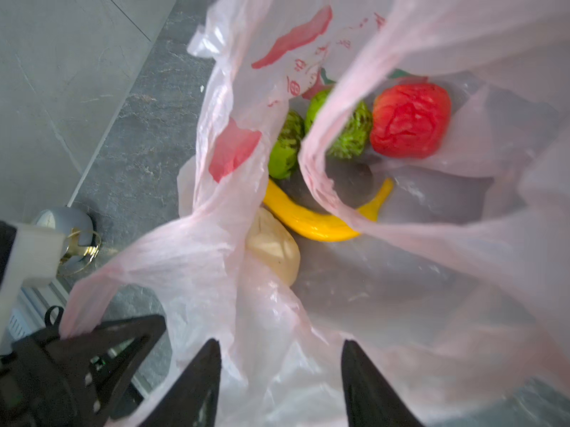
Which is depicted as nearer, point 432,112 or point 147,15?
point 432,112

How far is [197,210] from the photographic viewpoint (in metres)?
0.155

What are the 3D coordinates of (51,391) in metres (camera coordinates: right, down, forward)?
(-0.133, 0.095, 0.136)

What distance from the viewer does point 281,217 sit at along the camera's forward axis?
274 millimetres

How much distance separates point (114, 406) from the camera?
17.3 centimetres

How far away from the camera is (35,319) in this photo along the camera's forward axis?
41.5cm

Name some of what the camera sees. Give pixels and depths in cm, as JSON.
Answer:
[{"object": "plastic bag", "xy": [213, 259], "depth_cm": 16.5}, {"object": "fruits", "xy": [410, 117], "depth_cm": 21.4}]

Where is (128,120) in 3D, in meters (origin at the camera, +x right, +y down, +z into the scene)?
(-0.275, -0.152, 0.420)

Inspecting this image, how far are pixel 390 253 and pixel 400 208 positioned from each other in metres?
0.047

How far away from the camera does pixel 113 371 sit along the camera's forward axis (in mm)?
185

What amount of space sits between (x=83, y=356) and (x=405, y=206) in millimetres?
298

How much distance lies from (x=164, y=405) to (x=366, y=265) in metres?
0.233

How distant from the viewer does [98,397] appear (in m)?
0.172

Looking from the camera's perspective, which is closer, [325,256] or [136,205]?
[325,256]

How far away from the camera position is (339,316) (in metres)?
0.263

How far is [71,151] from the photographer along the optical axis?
18.61 inches

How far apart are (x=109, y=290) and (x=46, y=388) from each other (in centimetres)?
5.6

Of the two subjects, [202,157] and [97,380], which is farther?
[97,380]
